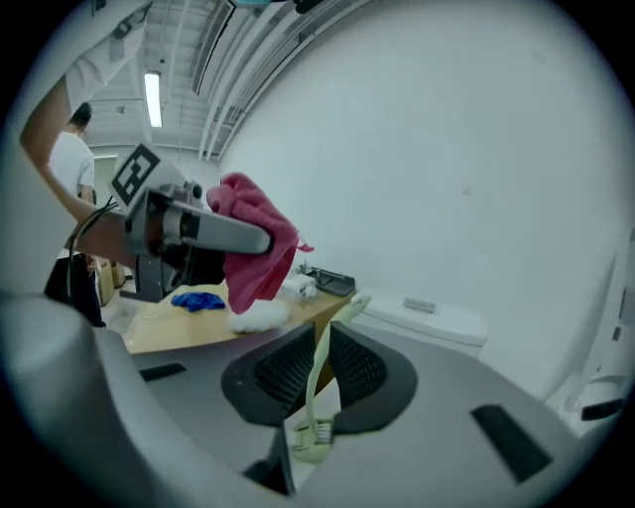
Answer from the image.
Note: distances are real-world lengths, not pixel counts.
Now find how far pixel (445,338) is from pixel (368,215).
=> Around 0.507 m.
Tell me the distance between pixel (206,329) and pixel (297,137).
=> Best guess: 1.187 m.
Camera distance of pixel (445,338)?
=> Its depth is about 0.243 m.
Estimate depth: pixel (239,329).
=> Somewhere near 0.347 m.
